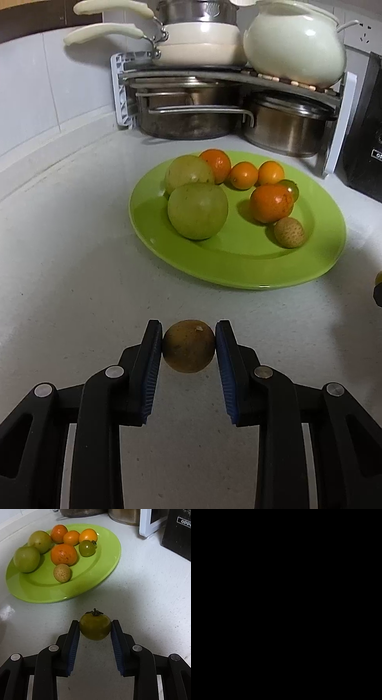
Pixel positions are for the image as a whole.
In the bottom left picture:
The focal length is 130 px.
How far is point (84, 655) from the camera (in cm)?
12.8
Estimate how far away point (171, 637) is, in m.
0.13
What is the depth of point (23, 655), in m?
0.13
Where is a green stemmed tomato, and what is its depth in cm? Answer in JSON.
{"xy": [95, 626], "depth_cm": 10.7}
